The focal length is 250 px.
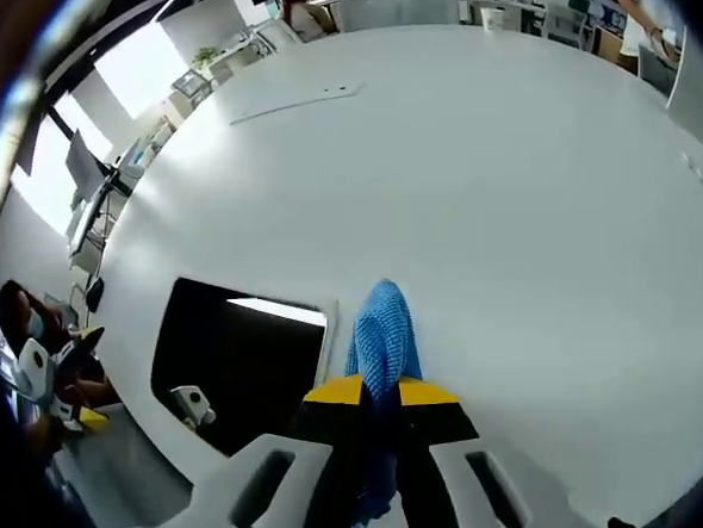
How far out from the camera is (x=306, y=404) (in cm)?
7.5

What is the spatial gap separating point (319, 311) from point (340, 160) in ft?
0.560

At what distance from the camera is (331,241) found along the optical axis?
0.219 meters

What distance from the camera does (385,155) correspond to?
24.9 cm

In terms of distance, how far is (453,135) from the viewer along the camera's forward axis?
9.44 inches

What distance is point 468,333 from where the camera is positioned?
0.156 meters

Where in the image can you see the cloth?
(383, 333)

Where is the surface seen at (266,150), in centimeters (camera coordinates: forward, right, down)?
(32.4, -12.6, -16.4)

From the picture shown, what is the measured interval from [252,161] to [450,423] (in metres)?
0.372

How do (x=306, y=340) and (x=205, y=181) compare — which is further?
(x=205, y=181)

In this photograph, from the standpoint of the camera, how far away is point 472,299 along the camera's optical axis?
0.165m

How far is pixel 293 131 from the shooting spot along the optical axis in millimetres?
325

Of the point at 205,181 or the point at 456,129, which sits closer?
the point at 456,129

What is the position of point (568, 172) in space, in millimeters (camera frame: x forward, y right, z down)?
(180, 232, -100)

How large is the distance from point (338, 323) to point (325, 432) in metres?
0.124

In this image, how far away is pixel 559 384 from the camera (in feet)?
0.386

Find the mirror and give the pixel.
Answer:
(238, 364)

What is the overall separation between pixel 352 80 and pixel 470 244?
0.375m

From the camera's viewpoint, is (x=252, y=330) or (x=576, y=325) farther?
(x=252, y=330)
